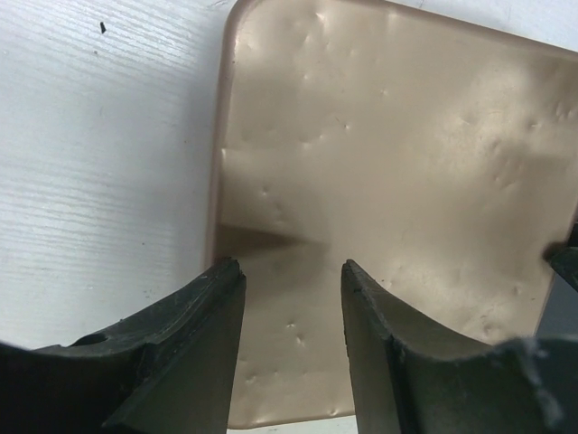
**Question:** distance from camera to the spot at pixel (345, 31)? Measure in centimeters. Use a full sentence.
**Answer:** In this image, the depth of the spot at pixel (345, 31) is roughly 13.5 centimetres.

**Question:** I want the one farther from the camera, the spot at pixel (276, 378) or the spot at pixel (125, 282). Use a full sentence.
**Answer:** Of the spot at pixel (276, 378) and the spot at pixel (125, 282), the camera is farther from the spot at pixel (125, 282).

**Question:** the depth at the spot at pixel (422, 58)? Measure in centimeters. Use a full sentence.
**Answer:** In camera coordinates, the spot at pixel (422, 58) has a depth of 14.6 centimetres.

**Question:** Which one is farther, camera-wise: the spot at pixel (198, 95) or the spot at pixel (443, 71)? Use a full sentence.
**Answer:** Comparing how far the spot at pixel (198, 95) and the spot at pixel (443, 71) are from the camera, the farther is the spot at pixel (198, 95).

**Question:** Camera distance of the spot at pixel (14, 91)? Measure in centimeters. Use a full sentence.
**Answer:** From the viewpoint of this photo, the spot at pixel (14, 91) is 16.5 centimetres away.

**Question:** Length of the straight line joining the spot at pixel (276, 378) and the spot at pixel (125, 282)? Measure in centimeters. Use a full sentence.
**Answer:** In the real scene, the spot at pixel (276, 378) and the spot at pixel (125, 282) are separated by 9.4 centimetres, point to point.

